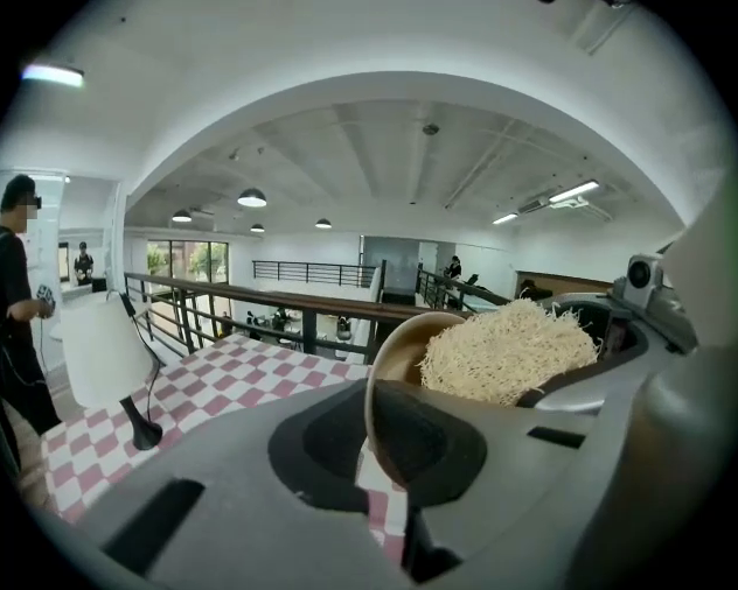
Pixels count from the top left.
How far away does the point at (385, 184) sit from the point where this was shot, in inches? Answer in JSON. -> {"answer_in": 190.9}
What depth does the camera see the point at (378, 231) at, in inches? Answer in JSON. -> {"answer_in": 243.6}
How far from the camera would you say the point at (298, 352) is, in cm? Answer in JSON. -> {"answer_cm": 75.8}
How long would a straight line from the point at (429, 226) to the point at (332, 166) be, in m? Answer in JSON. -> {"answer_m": 3.848}
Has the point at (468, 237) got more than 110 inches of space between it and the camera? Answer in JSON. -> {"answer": true}
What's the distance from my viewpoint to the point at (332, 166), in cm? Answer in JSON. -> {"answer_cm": 383.2}
